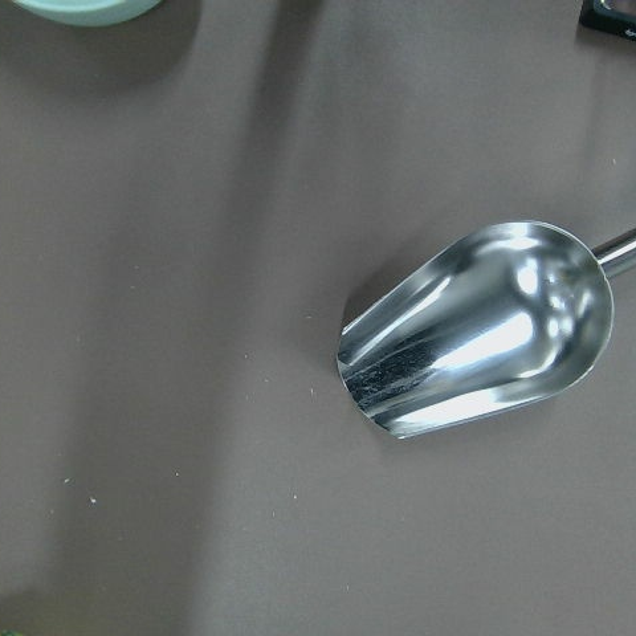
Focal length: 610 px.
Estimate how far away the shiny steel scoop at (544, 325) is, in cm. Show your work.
Real size ≈ 9.4 cm
Opposite edges: (513, 223), (564, 389)
Size in pixels = √((564 - 513)² + (389 - 223)²) = 174 px
Depth = focal length · real size / size in pixels = 610 · 9.4 / 174 = 33.0 cm
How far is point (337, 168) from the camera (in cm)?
35.9
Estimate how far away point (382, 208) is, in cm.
35.9
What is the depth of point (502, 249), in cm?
33.6
